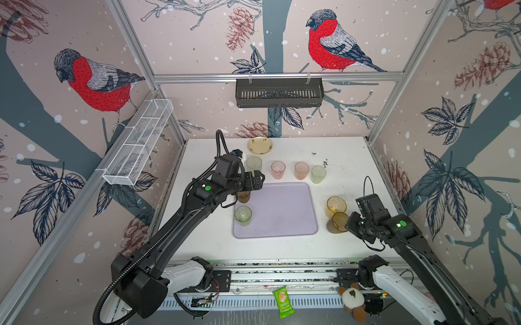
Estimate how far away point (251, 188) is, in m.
0.658
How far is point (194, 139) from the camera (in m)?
1.250
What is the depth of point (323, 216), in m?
0.909
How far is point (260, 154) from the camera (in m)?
1.156
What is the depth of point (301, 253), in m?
0.812
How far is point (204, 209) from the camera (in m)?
0.484
